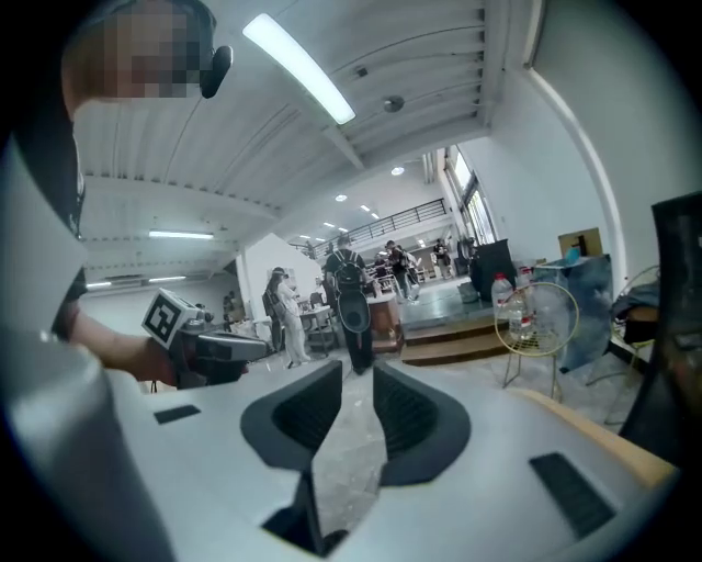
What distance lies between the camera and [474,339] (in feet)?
5.262

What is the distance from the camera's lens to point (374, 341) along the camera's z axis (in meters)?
2.312

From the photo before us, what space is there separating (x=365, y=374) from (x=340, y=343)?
3.774 ft

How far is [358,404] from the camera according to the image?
1296 millimetres

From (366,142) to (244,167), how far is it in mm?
1739

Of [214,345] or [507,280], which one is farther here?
[507,280]

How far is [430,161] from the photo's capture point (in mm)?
5257

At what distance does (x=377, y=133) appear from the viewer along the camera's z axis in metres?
1.818

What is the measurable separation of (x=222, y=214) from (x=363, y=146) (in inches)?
109.74

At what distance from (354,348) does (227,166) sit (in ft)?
9.455

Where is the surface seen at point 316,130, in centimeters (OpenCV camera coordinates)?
(-48.9, -176.4, 154.9)

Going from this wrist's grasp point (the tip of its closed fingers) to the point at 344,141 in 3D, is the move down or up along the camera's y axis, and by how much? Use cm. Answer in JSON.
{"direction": "up", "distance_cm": 172.8}

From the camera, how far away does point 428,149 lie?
76.41 inches

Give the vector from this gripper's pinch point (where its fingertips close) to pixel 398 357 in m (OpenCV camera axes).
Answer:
(0.539, 0.970, 1.872)

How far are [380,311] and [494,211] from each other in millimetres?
2953

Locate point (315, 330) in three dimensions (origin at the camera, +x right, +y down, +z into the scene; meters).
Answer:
(-0.760, 0.957, 2.858)

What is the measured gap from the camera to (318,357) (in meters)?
2.616

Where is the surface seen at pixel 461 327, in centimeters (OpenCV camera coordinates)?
(130.1, 62.3, 183.1)

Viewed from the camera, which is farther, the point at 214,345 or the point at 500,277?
the point at 500,277

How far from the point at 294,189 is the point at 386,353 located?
10.090ft

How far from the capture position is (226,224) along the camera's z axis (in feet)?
9.393

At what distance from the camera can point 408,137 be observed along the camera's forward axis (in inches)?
76.27

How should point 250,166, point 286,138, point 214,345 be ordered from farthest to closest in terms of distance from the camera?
point 250,166 → point 286,138 → point 214,345

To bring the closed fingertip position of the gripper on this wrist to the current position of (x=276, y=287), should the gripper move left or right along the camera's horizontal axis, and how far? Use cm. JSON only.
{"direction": "left", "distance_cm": 121.5}

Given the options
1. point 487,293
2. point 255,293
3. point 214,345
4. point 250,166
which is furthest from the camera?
point 255,293

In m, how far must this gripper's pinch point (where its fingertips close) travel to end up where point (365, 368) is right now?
2.120

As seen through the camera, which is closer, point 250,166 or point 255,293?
point 250,166
